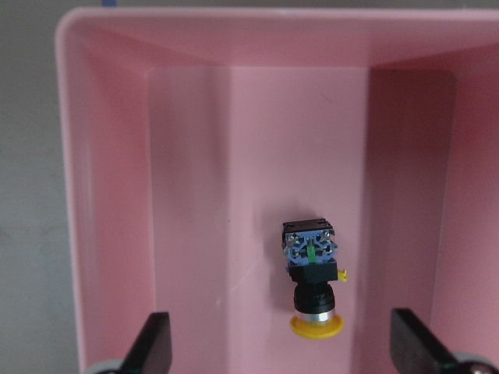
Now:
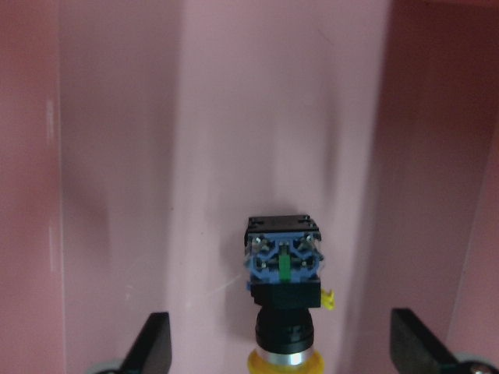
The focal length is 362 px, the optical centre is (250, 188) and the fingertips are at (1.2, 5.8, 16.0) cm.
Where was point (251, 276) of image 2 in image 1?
[289, 262]
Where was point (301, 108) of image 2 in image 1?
[313, 146]
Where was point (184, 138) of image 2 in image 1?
[235, 172]
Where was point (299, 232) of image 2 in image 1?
[319, 230]
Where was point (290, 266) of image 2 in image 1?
[315, 253]
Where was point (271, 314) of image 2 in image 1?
[304, 287]
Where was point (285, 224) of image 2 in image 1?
[309, 225]
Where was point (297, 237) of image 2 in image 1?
[318, 233]
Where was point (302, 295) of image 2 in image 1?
[324, 272]
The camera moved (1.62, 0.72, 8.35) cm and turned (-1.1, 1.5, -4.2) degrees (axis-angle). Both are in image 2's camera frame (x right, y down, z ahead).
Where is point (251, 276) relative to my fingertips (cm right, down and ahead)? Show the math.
Match in image 1: (289, 262)
Lens distortion: small
Corrected for the turn = (289, 262) rotated by (1.1, -1.5, 4.2) degrees = (274, 257)
Parallax in x = 274 - 251 = 23 px
Pixels from centre = 274 - 250 = 24 px
Depth = (focal length · move right - pixels from centre · move ahead) / parallax = (362 · 1.62 - 24 · 8.35) / 23 = (586.44 - 200.4) / 23 = 386.04 / 23 = 16.8 cm
Right of the camera = (x - centre x) · depth / focal length = (251 - 250) · 16.8 / 362 = 0.0 cm
Down from the camera = (y - centre y) · depth / focal length = (276 - 188) · 16.8 / 362 = 4.1 cm
Offset = (right, down, depth) - fingertips = (0.0, 4.1, 16.8) - (1.2, 5.8, 16.0) = (-1.2, -1.7, 0.8) cm
Between the fingers? maybe
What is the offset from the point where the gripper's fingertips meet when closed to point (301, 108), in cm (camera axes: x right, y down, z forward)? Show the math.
Match in image 1: (313, 146)
Lens distortion: small
Corrected for the turn = (313, 146) rotated by (1.1, -1.5, 4.2) degrees = (307, 144)
Parallax in y = 144 - 108 = 36 px
Pixels from centre = 144 - 188 = -44 px
Depth = (focal length · move down - pixels from centre · move ahead) / parallax = (362 · 0.72 - (-44) · 8.35) / 36 = (260.64 - (-367.4)) / 36 = 628.04 / 36 = 17.4 cm
Right of the camera = (x - centre x) · depth / focal length = (301 - 250) · 17.4 / 362 = 2.5 cm
Down from the camera = (y - centre y) · depth / focal length = (108 - 188) · 17.4 / 362 = -3.8 cm
Offset = (right, down, depth) - fingertips = (2.5, -3.8, 17.4) - (1.2, 5.8, 16.0) = (1.3, -9.6, 1.4) cm
Between the fingers? no
